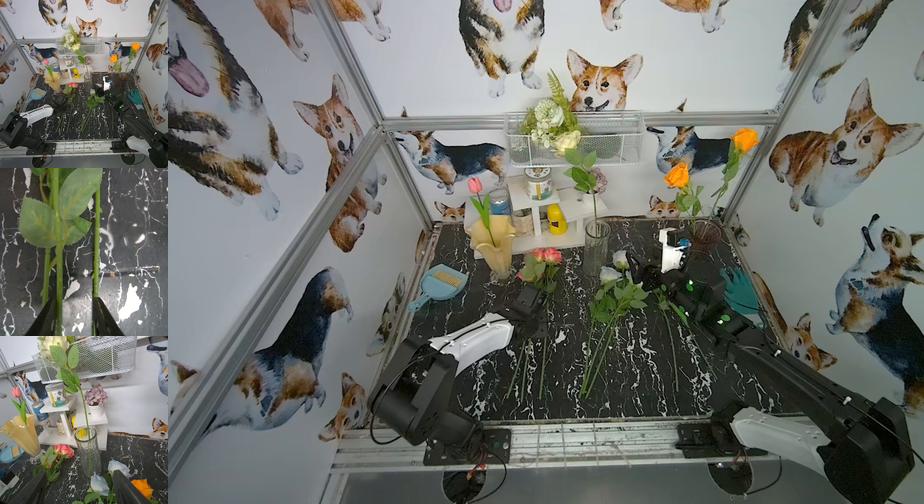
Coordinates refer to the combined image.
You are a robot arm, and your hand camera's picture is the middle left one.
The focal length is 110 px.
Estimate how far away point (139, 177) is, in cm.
13.5
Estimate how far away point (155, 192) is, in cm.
13.8
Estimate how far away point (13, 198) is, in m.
0.12
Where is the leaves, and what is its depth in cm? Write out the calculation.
Position in the image: (38, 225)
Edges: (36, 246), (39, 201)
Size in the image = √((39 - 36)² + (246 - 201)²) = 45 px
Actual size ≈ 3.5 cm
Depth = focal length · actual size / size in the image = 110 · 3.5 / 45 = 8.6 cm
